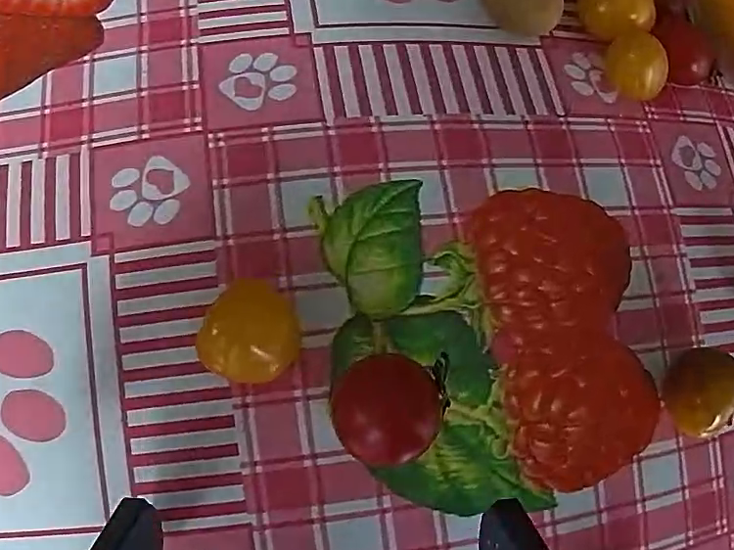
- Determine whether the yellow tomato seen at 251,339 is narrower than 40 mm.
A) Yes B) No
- A) Yes
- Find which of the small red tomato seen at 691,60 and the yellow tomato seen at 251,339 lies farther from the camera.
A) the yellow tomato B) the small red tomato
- B) the small red tomato
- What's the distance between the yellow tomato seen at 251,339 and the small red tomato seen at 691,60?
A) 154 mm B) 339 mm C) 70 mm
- A) 154 mm
